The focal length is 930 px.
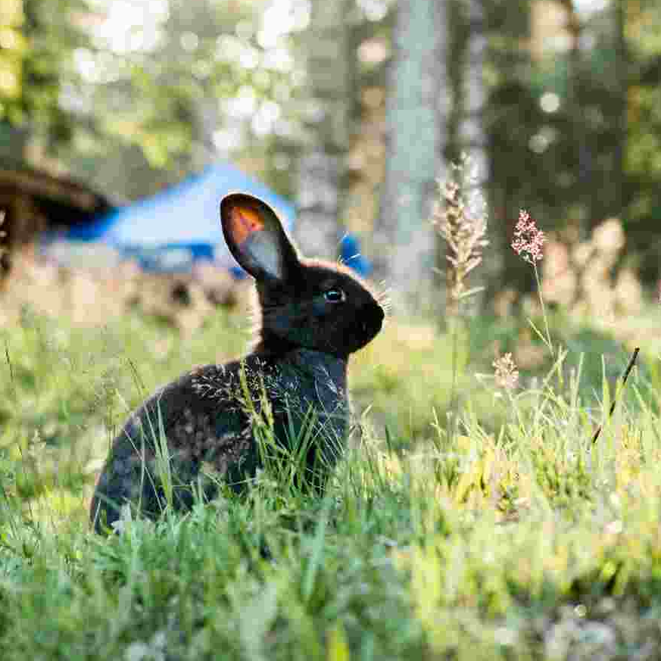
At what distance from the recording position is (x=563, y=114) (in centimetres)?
2612

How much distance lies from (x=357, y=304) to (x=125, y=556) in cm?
164

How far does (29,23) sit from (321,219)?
4.00 m

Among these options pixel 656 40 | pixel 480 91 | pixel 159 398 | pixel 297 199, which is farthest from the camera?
pixel 656 40

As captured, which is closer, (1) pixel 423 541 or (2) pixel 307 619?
(2) pixel 307 619

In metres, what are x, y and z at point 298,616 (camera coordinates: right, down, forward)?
(-0.06, 0.56, 1.81)

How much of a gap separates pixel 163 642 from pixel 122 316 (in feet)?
24.2

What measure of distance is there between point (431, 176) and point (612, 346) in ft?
14.2

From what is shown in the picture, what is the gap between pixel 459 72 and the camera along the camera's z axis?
26210 millimetres

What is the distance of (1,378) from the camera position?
6.85 metres

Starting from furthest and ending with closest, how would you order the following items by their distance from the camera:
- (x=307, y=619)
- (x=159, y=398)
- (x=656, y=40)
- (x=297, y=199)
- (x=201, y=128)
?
1. (x=201, y=128)
2. (x=656, y=40)
3. (x=297, y=199)
4. (x=159, y=398)
5. (x=307, y=619)

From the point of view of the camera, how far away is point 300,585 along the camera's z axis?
2107 mm

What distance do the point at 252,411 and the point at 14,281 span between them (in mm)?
7002

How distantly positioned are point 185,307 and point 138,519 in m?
7.65

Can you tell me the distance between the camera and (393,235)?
418 inches

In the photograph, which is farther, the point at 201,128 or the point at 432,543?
the point at 201,128

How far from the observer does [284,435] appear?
11.0 ft

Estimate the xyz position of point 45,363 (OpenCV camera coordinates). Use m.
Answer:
(-2.19, 0.25, 7.13)

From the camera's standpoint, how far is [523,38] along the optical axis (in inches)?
1013

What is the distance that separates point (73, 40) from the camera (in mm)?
9746

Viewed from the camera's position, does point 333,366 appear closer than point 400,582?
No

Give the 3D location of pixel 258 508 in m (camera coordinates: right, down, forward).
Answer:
(-0.19, 0.47, 2.46)

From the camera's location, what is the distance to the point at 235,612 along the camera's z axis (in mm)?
1936
